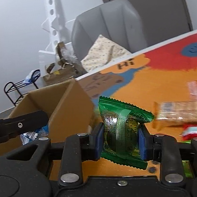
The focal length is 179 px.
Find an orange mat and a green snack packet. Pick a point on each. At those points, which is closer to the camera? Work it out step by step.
Orange mat: pixel (164, 79), depth ≈ 41.1 cm
Green snack packet: pixel (122, 131), depth ≈ 12.8 cm
Comparison: 12.8 < 41.1
Closer to the camera: green snack packet
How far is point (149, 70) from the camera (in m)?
0.478
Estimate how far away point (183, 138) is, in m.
0.253
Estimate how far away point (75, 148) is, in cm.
8.0
